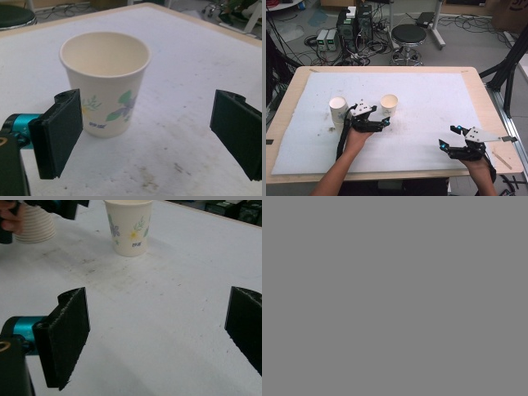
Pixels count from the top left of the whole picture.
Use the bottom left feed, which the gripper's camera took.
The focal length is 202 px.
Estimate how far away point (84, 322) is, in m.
0.11
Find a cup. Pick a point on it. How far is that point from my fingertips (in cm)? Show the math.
Where the fingertips would meet: pixel (157, 322), depth ≈ 11.2 cm
Cup: pixel (129, 228), depth ≈ 28.7 cm
Forward = object depth − fingertip depth = 28.7 − 11.2 = 17.5 cm
Right of the fingertips ≈ -2.6 cm
Down from the fingertips ≈ -12.5 cm
Distance = √(forward² + right² + down²) = √(17.5² + (-2.6)² + (-12.5)²) = 21.7 cm
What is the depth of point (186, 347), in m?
0.20
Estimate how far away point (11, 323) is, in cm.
8.3
